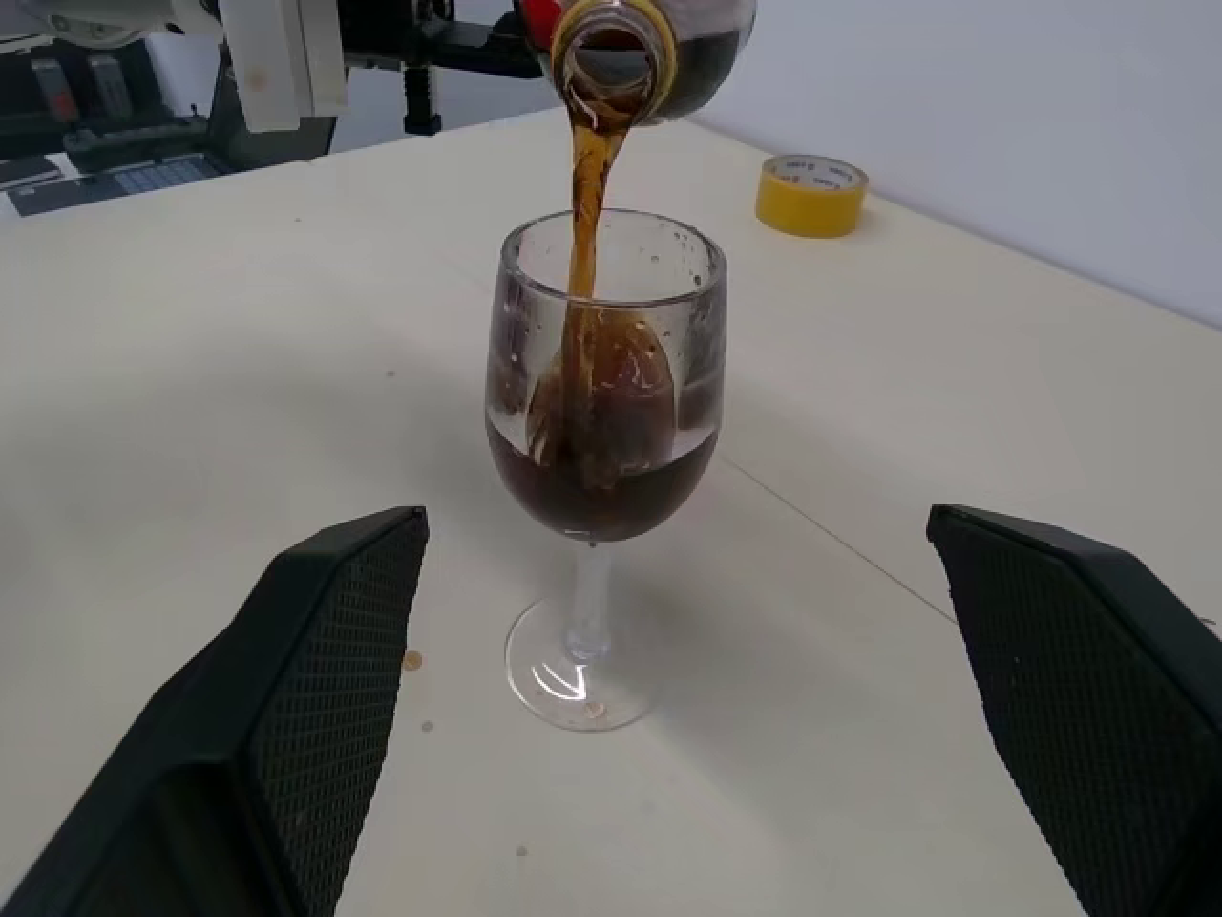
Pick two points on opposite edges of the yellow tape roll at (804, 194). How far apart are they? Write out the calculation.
Physical size: about 9.0 cm
Edge pixels: (758, 183), (861, 209)
Apparent size = sqrt((861 - 758)^2 + (209 - 183)^2) = 106 px
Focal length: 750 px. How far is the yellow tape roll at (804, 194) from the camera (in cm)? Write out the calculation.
Depth = focal length * physical size / apparent size = 750 * 9.0 / 106 = 63.7 cm
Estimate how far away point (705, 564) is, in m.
0.345
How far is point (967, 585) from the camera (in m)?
0.093
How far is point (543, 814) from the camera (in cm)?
25.3
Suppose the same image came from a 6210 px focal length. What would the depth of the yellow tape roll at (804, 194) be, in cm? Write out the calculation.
Depth = focal length * physical size / apparent size = 6210 * 9.0 / 106 = 527.3 cm
